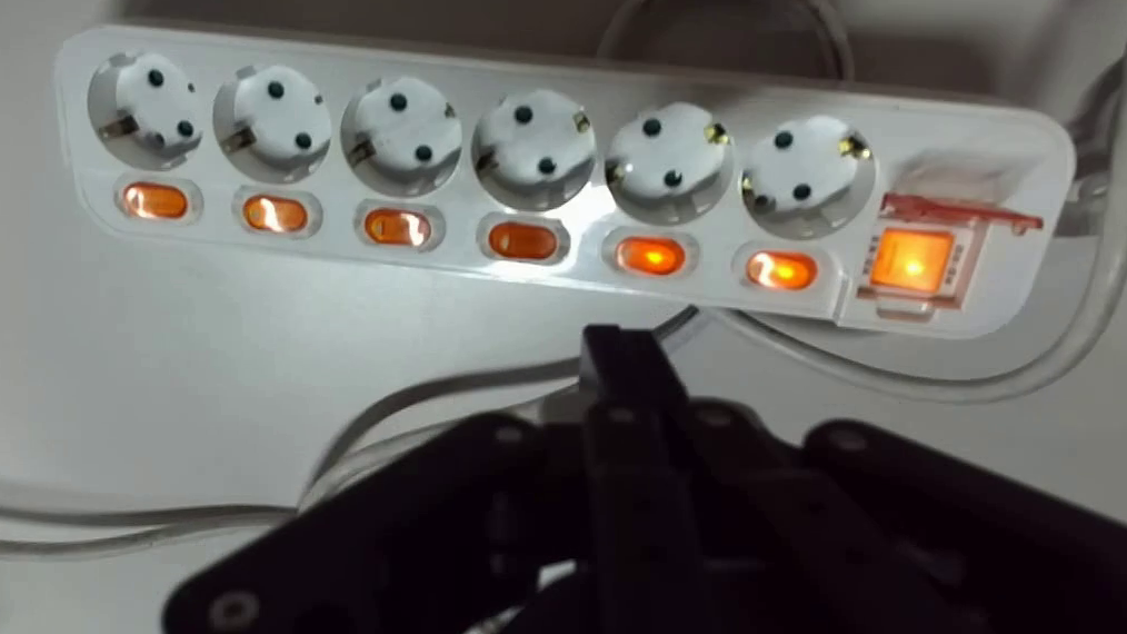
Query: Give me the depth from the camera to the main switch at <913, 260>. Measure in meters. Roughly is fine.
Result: The camera is 0.26 meters from the main switch at <913, 260>.
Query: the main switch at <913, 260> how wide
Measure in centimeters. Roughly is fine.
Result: About 2 centimeters, judging by the image.
